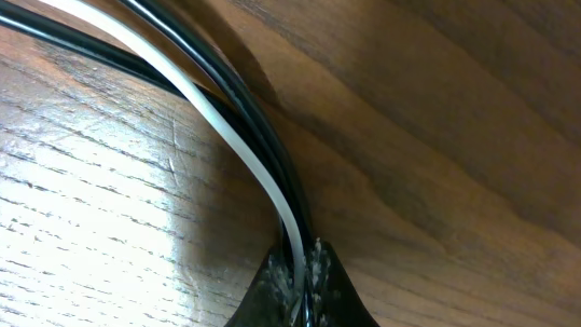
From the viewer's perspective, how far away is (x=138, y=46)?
0.077 meters

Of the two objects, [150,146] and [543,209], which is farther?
[543,209]

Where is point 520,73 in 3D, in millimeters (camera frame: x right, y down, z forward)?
(62, -24, 93)

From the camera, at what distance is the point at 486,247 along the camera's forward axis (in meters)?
0.107

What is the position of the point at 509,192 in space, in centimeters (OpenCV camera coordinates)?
(6.5, 0.9, 10.3)

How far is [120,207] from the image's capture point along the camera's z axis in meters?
0.089

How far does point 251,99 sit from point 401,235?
58mm

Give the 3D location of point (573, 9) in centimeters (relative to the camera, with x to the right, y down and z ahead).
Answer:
(7.5, -4.1, 9.0)

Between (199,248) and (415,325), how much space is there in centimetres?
7.2

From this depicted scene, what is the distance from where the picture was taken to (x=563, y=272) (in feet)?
0.374

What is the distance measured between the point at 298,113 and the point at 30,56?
0.062 meters

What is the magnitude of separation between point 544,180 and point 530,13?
0.159 ft

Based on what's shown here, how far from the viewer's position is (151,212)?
0.090 meters

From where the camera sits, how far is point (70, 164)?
0.084m

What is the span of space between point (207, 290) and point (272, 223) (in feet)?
0.087

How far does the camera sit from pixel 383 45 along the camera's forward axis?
8.6cm

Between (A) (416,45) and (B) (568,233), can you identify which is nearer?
(A) (416,45)

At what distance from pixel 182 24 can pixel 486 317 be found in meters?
0.127

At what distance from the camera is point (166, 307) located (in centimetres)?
9.8

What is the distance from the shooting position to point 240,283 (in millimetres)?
99

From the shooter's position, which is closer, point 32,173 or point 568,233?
point 32,173
